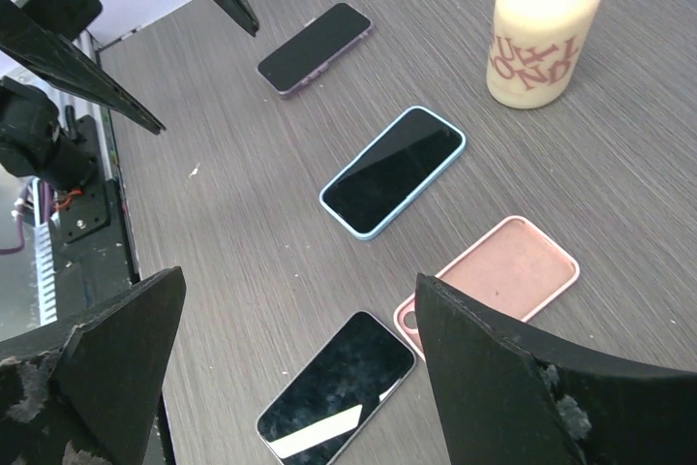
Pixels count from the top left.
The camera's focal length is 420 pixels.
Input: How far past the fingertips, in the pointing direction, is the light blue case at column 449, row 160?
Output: Roughly 24.0 centimeters
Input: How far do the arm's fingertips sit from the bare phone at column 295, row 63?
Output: Roughly 44.4 centimeters
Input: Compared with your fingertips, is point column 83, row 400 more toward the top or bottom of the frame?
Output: Bottom
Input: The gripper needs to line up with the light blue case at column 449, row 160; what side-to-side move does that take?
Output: 14.6 centimeters right
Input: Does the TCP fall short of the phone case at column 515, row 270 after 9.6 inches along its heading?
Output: No
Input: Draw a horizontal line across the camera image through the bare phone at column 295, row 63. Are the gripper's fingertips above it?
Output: No
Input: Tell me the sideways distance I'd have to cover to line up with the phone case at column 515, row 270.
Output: 18.7 centimeters right
